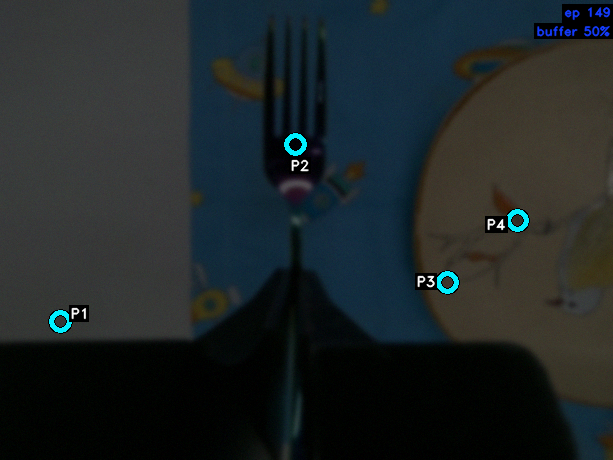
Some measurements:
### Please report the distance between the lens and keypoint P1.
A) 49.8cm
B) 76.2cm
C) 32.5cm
C)

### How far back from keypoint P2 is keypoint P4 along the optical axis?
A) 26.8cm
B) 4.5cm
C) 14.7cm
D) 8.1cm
D)

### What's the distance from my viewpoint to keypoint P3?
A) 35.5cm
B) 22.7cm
B)

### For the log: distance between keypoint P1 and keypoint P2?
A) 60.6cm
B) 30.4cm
B)

